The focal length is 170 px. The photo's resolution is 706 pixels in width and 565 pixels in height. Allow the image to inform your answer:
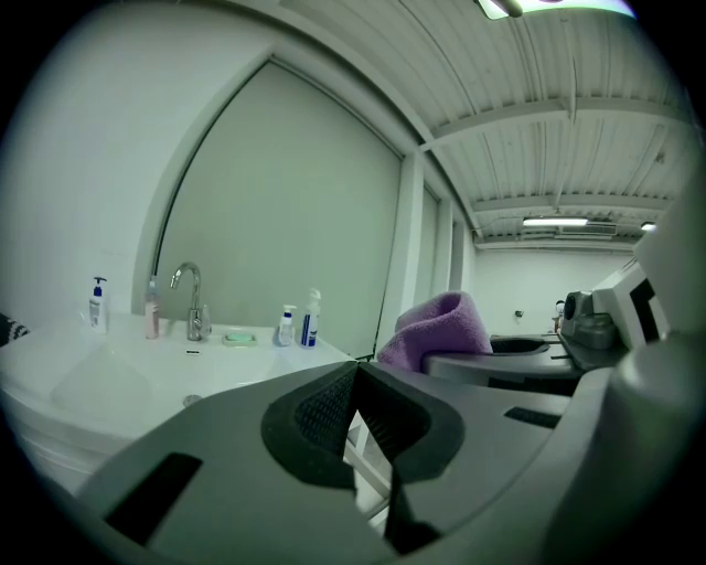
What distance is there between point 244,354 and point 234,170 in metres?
0.842

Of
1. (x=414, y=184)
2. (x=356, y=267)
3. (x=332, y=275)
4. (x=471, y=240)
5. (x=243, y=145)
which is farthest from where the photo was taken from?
(x=471, y=240)

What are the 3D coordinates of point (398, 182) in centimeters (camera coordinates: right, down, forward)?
(45.5, -103.2, 157.0)

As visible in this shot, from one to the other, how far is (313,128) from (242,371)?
4.620ft

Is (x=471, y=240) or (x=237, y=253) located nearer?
(x=237, y=253)

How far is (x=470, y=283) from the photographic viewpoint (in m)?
3.283

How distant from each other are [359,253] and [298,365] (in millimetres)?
936

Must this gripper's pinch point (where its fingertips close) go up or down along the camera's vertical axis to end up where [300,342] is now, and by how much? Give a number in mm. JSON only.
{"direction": "down", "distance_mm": 202}

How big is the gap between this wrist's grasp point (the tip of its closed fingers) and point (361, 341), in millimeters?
1330

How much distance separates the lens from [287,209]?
2.792 ft

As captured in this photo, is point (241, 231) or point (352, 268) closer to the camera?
point (241, 231)

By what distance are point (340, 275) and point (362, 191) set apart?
694 mm

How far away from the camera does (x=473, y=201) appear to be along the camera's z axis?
8.172ft

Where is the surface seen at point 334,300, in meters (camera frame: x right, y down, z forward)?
(-0.141, 0.137, 1.135)

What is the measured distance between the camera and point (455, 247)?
2.796 m

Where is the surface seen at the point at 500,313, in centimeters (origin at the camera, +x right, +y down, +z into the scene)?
(334.1, 76.5, 309.2)

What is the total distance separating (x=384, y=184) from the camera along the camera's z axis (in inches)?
55.58

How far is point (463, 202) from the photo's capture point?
7.734ft

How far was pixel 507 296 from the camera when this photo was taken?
9.975 ft

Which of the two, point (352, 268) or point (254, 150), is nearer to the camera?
point (254, 150)

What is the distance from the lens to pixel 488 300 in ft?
10.878

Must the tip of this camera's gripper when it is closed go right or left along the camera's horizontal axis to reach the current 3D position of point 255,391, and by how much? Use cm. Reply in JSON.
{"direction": "left", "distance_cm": 5.0}

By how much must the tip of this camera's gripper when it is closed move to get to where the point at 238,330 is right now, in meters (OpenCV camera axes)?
(-0.446, 0.134, 0.428)

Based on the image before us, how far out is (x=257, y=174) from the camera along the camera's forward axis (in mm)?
711

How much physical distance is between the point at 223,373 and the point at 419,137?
247.9 cm

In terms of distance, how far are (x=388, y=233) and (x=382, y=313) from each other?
74.8cm

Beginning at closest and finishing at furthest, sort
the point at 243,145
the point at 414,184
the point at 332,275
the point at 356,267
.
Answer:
the point at 243,145
the point at 332,275
the point at 356,267
the point at 414,184
